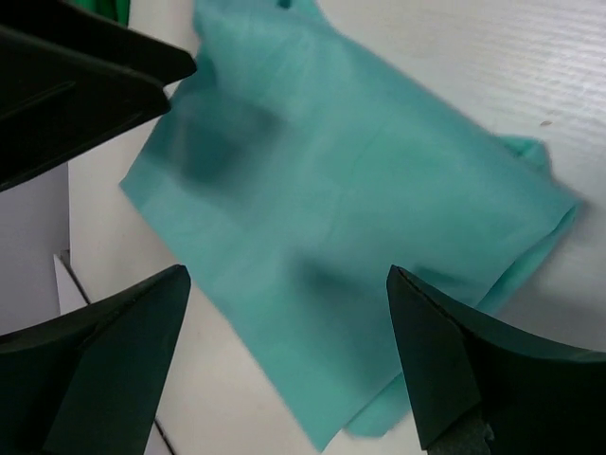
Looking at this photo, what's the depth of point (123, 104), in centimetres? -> 15.5 cm.
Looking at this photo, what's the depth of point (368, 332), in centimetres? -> 19.2 cm.
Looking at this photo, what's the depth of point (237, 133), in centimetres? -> 23.7 cm.
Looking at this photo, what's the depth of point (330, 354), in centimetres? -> 20.7 cm.
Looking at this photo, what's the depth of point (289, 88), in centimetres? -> 21.0 cm.
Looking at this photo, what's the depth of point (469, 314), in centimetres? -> 9.4 cm.
